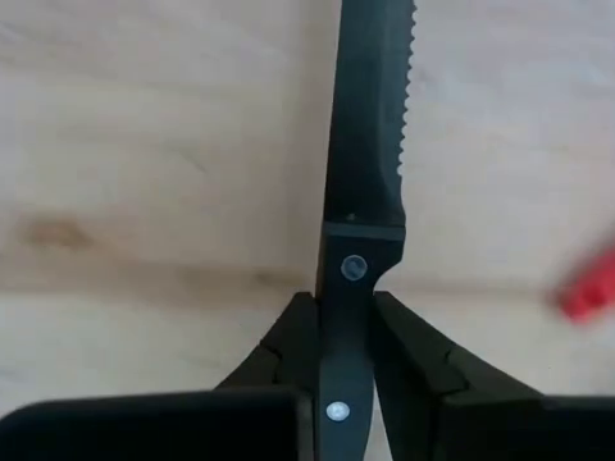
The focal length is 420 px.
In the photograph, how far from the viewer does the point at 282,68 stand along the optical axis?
0.385ft

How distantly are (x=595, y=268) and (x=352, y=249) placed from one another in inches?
4.16

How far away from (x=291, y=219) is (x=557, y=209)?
0.092 m

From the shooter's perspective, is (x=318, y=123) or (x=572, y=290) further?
(x=572, y=290)

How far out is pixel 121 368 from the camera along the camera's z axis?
0.403 ft

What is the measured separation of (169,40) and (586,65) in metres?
0.129

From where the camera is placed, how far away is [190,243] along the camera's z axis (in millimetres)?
121

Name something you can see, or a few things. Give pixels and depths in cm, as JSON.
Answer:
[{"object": "black serrated knife", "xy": [367, 115], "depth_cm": 9.8}]

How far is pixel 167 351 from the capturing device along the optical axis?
125mm

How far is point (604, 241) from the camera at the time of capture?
14.6cm

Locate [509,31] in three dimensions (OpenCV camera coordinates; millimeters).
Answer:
(62, -61, 127)

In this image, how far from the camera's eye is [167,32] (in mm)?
110

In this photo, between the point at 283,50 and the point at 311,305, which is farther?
the point at 283,50

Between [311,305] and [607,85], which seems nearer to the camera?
[311,305]

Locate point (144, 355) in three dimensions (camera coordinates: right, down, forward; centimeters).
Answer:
(-4.9, 3.8, 12.3)

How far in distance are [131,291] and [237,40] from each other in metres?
0.077

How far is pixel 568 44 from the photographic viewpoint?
13.2 cm

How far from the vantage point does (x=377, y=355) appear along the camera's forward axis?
9.2 centimetres
